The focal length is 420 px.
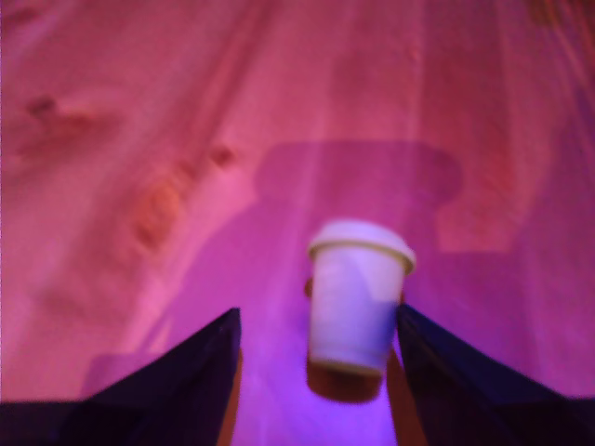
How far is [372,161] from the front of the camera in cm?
19.7

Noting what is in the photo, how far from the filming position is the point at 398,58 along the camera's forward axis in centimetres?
24.4

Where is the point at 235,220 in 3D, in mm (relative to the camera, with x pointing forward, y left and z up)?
(180, 26, 1)

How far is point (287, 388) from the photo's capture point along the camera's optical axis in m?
0.139

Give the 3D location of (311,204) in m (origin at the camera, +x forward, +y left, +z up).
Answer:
(0.184, -0.007, 0.008)

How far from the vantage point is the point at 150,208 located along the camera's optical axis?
0.185 m

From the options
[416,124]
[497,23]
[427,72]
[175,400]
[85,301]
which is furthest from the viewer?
[497,23]

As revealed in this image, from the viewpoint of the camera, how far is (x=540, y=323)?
0.489ft

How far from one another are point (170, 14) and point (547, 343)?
0.282 meters

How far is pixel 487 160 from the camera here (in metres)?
0.195

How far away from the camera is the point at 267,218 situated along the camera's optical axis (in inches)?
7.09

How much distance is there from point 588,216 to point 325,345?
5.06 inches

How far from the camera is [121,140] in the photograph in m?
0.212

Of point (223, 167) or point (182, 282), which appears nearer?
point (182, 282)

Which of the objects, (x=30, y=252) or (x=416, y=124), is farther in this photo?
(x=416, y=124)

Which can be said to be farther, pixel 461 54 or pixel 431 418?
pixel 461 54

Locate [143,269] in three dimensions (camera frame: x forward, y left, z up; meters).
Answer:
(0.167, 0.060, -0.019)

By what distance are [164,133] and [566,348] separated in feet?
0.636

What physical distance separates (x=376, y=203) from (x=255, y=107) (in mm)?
87

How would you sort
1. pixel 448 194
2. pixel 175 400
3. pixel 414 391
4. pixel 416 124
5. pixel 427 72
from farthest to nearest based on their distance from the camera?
pixel 427 72
pixel 416 124
pixel 448 194
pixel 414 391
pixel 175 400

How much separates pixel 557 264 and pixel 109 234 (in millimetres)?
179

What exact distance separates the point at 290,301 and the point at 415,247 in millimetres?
54

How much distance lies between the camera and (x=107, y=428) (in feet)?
0.213
